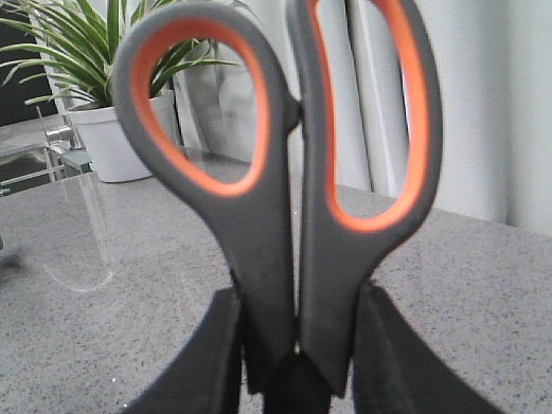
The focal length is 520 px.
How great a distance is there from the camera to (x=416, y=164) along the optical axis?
10.7 cm

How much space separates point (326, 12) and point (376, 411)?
596mm

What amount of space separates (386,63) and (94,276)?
0.392 metres

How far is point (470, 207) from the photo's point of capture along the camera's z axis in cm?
54.7

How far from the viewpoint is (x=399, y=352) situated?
3.33 inches

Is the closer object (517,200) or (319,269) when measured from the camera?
(319,269)

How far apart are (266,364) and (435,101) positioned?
0.064 m

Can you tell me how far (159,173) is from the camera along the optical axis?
0.098 m

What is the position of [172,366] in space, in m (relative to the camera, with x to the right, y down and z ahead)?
(-0.016, 0.025, 0.085)

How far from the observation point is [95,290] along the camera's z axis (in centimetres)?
52.2

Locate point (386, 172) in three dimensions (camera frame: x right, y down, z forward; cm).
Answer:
(13.8, -4.4, 64.2)

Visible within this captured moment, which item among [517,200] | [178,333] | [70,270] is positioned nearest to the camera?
[178,333]

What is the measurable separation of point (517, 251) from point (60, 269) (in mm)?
473

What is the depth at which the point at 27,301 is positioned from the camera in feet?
1.726

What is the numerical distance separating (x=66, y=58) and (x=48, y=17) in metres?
0.075

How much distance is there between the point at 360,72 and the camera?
0.631 meters

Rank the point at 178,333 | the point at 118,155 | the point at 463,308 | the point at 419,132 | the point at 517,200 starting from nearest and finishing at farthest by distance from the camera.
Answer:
the point at 419,132
the point at 463,308
the point at 178,333
the point at 517,200
the point at 118,155

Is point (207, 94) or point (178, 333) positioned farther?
point (207, 94)

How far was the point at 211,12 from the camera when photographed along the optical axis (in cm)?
9.5

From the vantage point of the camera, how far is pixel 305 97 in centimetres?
9.9

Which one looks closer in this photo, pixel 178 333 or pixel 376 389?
pixel 376 389

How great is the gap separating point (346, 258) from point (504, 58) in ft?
1.524

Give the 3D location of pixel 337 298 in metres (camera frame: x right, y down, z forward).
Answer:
(0.012, 0.018, 0.102)
